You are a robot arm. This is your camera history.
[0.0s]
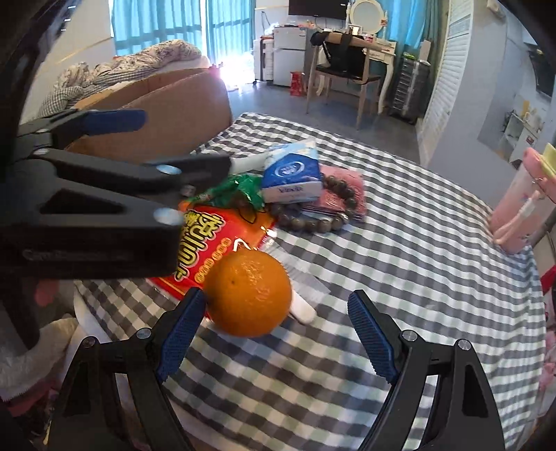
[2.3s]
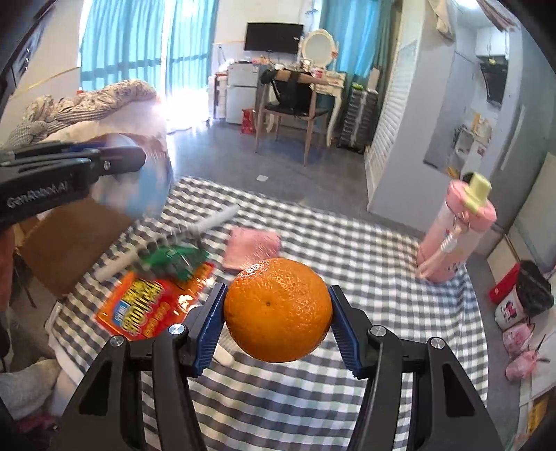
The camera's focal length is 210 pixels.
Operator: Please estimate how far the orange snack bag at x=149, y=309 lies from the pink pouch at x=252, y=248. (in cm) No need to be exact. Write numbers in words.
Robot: fourteen centimetres
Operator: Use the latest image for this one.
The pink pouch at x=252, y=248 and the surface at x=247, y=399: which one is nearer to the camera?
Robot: the surface at x=247, y=399
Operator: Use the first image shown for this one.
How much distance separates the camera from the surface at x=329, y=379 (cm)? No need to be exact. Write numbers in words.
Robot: eleven centimetres
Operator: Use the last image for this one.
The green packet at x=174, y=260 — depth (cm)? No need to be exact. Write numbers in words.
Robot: twenty-one centimetres
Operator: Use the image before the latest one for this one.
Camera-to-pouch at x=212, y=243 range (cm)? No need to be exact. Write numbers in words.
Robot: seventeen centimetres
